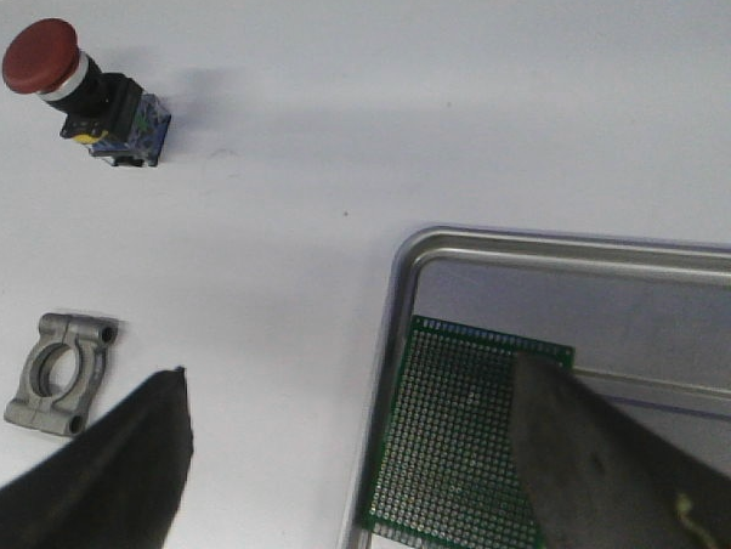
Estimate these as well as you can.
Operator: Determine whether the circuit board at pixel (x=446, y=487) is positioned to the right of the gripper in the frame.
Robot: Yep.
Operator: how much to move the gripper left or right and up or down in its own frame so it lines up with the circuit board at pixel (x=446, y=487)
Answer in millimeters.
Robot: Shift 35 millimeters to the right and 85 millimeters down.
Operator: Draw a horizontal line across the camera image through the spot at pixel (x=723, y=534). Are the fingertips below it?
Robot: Nope.
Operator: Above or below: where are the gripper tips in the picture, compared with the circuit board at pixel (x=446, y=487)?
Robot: The gripper tips appear above the circuit board at pixel (x=446, y=487) in the picture.
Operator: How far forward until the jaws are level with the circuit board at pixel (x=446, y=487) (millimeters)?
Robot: The circuit board at pixel (x=446, y=487): 72 millimeters.
